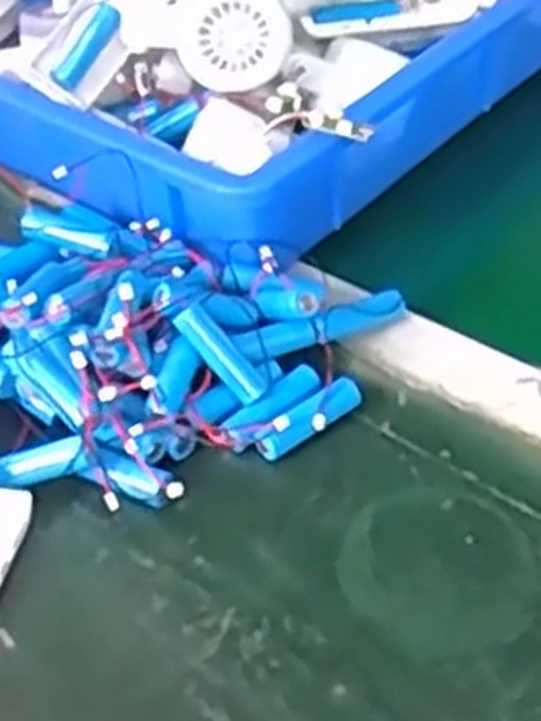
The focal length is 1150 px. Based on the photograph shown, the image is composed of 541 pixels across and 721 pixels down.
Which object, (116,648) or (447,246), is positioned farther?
(447,246)

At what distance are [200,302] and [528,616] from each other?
7.27 inches

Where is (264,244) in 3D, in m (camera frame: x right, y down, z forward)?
(-0.003, -0.054, 0.531)

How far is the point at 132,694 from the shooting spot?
40.9 cm

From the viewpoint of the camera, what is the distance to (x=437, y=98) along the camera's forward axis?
0.605 metres

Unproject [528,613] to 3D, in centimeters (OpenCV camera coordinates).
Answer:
(9.3, 9.1, 42.7)

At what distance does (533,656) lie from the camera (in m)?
0.414

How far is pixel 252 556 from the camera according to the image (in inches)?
17.78

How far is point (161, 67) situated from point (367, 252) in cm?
14.7

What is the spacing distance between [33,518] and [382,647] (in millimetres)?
148

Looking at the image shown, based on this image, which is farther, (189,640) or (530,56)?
(530,56)

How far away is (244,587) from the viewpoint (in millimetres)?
442

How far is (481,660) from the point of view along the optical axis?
413 mm

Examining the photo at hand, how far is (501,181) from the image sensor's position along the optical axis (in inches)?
26.99

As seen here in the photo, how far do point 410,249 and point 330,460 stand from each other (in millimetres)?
183

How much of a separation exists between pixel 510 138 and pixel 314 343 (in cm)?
26.2

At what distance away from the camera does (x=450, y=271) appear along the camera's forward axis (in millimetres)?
648

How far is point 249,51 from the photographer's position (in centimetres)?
56.0

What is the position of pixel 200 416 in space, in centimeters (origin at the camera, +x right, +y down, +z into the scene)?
(-3.0, 2.3, 48.8)

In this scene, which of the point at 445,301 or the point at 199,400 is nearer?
the point at 199,400

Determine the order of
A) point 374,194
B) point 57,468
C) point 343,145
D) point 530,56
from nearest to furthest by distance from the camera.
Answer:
point 57,468
point 343,145
point 374,194
point 530,56

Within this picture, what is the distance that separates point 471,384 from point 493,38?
0.211 metres

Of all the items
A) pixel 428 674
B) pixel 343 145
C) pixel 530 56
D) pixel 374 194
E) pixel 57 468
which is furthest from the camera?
pixel 530 56
